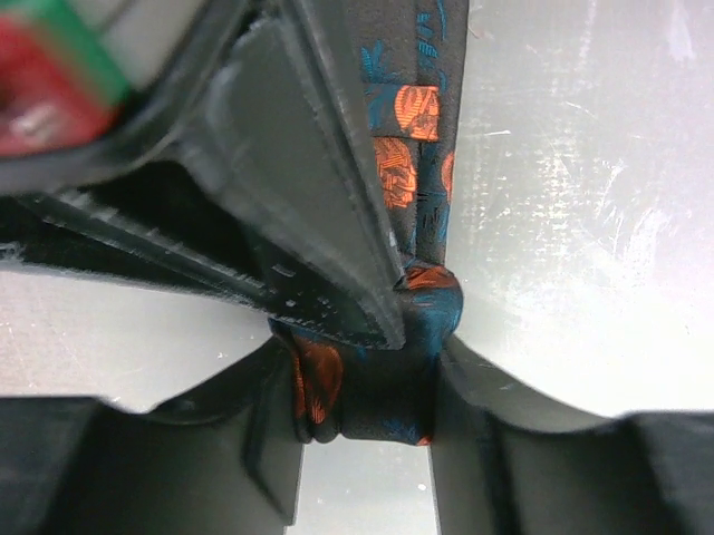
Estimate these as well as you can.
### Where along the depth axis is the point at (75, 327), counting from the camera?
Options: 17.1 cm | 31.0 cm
17.1 cm

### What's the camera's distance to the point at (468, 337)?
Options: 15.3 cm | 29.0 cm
15.3 cm

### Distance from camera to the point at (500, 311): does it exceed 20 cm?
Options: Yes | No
No

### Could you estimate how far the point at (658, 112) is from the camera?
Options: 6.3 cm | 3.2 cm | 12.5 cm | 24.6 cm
12.5 cm

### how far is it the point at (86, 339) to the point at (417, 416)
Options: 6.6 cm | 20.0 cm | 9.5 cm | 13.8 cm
13.8 cm

